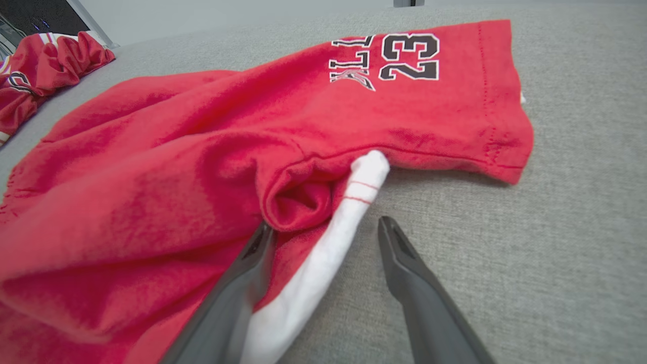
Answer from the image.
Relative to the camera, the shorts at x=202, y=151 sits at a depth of 82 millimeters.
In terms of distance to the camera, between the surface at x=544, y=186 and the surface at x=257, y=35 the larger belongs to the surface at x=257, y=35.
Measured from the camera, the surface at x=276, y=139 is 86 millimeters away.
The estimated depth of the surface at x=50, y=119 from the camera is 274 millimeters.
